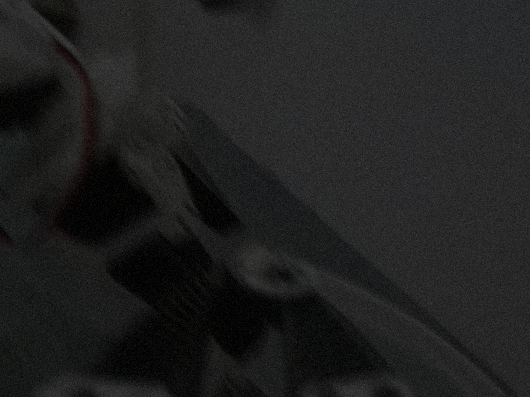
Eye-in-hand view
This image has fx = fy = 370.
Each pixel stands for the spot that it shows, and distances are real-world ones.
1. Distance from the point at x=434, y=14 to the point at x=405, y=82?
81mm
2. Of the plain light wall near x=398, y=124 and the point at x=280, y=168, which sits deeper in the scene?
the point at x=280, y=168
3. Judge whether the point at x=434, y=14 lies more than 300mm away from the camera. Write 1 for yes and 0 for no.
1
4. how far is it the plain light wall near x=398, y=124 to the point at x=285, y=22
236mm
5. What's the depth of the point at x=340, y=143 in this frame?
530mm
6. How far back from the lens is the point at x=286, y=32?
564mm
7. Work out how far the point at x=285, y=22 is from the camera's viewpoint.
564mm
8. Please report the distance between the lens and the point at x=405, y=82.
469mm
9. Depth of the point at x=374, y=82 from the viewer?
492mm
